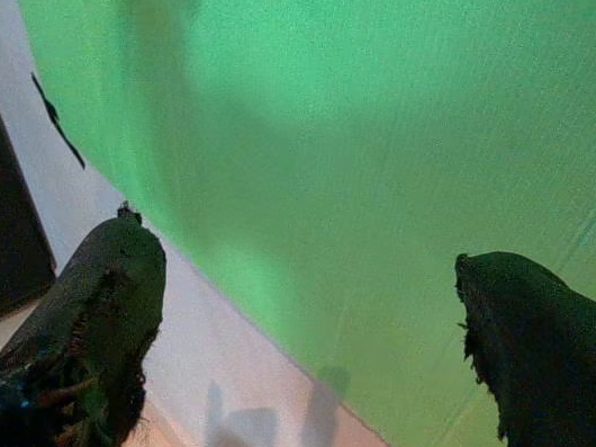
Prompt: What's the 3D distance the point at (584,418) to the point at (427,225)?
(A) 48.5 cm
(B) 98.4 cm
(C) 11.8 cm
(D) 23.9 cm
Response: (C)

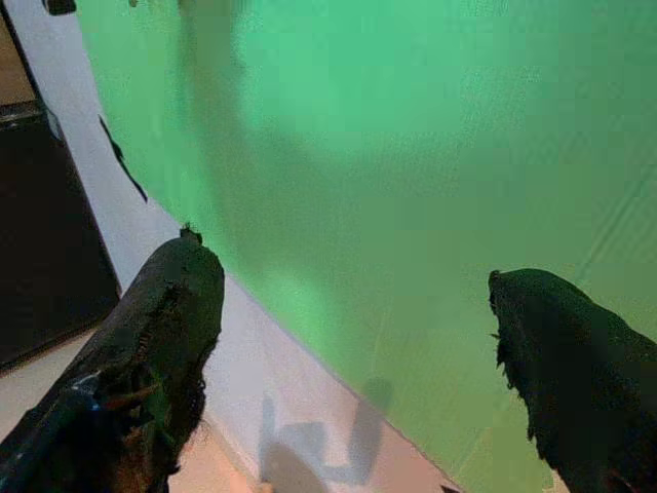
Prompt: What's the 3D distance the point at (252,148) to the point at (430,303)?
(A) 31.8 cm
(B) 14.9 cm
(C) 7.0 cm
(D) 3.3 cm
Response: (B)

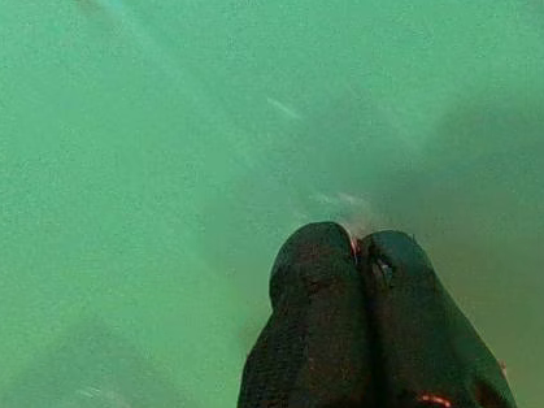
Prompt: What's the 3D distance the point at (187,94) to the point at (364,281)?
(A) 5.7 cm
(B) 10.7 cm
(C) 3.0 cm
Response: (A)

